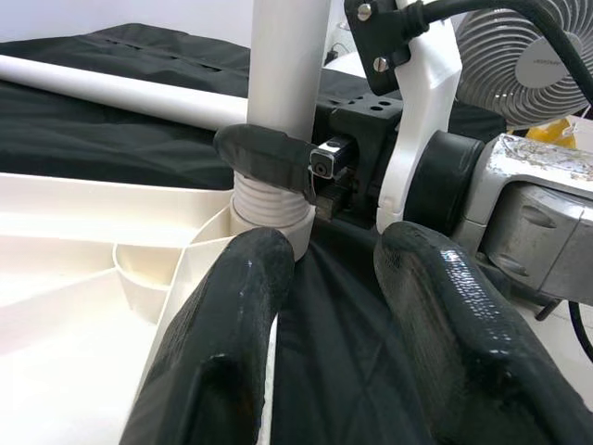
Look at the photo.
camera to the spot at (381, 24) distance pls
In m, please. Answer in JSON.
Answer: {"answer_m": 0.131}
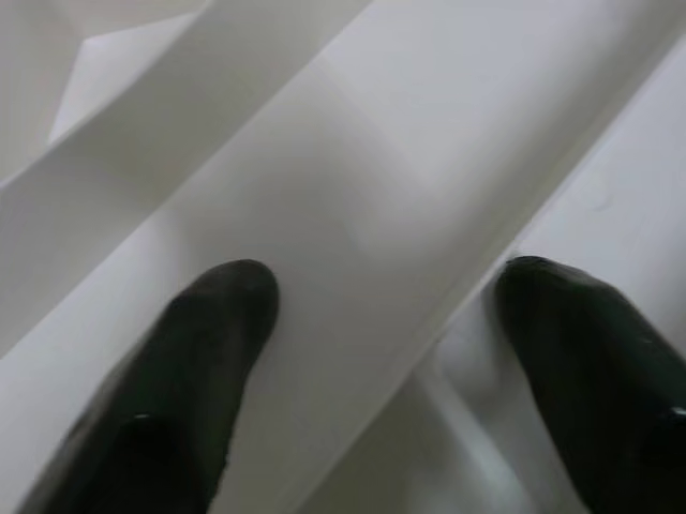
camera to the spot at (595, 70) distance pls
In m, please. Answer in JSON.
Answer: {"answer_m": 0.117}
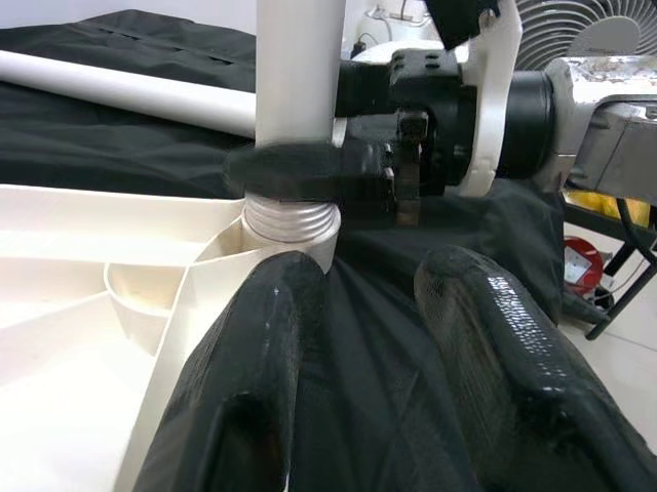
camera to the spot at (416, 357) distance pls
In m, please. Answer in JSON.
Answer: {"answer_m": 0.219}
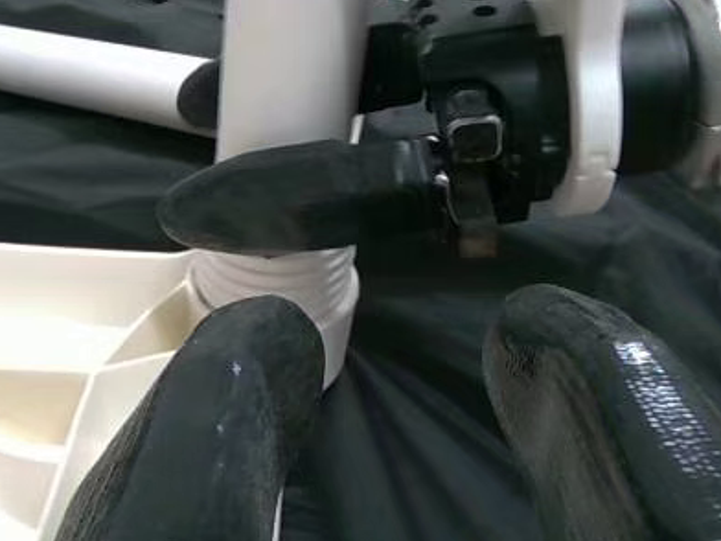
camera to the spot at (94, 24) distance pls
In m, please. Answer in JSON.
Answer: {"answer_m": 0.464}
